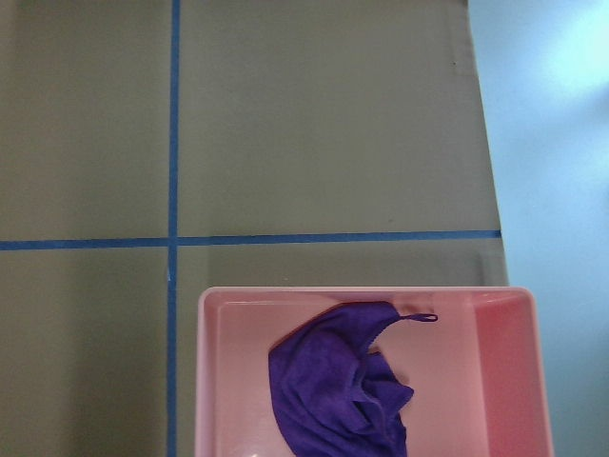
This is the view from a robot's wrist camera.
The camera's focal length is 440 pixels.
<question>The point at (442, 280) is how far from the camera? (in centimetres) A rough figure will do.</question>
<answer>53 centimetres</answer>
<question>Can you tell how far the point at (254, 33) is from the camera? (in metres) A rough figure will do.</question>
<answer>0.57 metres</answer>
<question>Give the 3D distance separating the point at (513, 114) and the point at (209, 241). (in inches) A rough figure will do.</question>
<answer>48 inches</answer>
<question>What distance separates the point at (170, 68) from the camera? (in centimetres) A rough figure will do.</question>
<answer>55 centimetres</answer>
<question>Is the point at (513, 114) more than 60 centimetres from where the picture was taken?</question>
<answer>yes</answer>
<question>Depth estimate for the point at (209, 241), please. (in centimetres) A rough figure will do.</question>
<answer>51 centimetres</answer>
